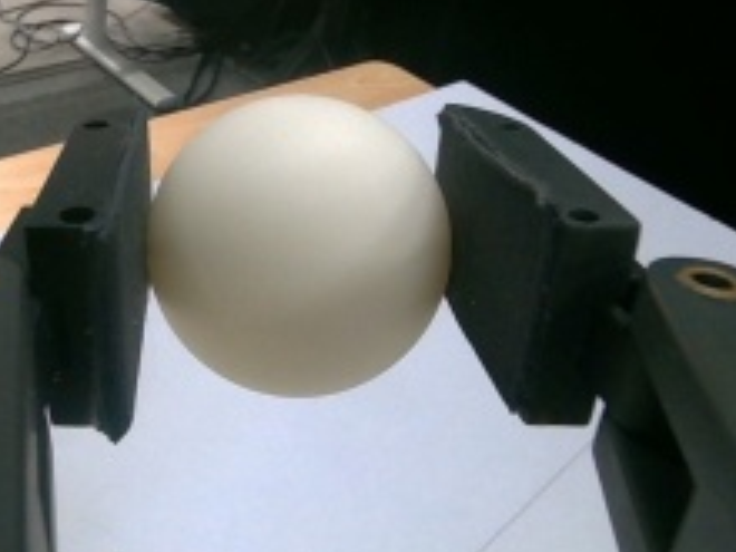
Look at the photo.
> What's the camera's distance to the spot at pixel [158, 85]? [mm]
around 1928 millimeters
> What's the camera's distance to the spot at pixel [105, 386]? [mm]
around 85 millimeters
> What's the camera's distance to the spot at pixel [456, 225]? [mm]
around 111 millimeters
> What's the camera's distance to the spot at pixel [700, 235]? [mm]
around 607 millimeters
